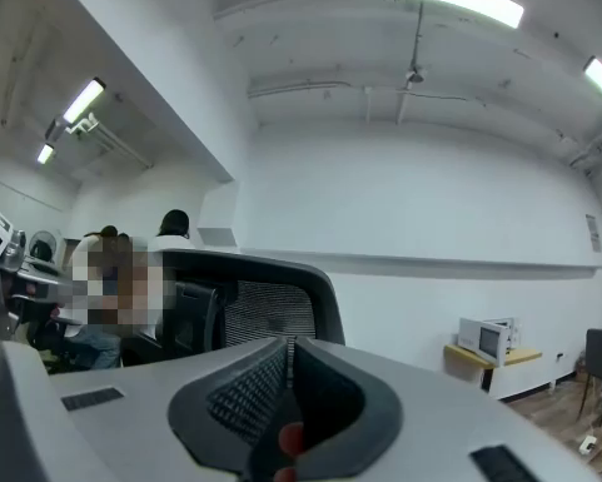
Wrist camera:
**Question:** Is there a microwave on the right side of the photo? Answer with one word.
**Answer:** Yes

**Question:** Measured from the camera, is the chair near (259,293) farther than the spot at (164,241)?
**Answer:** No.

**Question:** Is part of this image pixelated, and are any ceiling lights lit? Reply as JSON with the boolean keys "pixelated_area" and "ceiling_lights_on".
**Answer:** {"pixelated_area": true, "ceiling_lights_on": true}

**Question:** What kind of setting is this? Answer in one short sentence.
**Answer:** It is an indoor room with white walls and a high white ceiling.

